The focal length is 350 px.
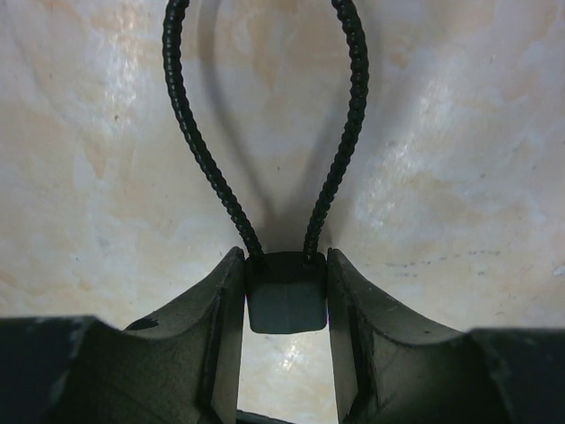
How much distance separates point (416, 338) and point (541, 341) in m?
0.03

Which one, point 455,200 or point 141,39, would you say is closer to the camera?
point 141,39

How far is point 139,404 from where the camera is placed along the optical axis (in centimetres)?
4.9

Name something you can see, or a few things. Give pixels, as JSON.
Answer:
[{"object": "black cable lock", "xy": [286, 304]}]

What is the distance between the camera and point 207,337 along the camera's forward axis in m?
0.07

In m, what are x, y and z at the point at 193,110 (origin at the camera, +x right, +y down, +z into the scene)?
(-0.032, -0.037, 0.128)

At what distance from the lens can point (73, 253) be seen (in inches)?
6.47

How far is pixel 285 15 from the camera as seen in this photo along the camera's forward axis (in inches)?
4.37

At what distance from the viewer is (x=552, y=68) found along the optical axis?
113mm

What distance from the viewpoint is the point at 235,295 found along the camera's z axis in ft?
0.37

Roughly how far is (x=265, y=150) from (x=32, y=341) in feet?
0.35

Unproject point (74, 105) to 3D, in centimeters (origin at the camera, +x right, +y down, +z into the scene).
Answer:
(-7.7, -3.9, 13.0)

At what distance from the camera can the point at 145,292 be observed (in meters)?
0.17

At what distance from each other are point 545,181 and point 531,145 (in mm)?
17

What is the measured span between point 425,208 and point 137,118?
11.7 cm

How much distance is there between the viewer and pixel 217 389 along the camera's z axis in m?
0.08

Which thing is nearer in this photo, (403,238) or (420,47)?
(420,47)
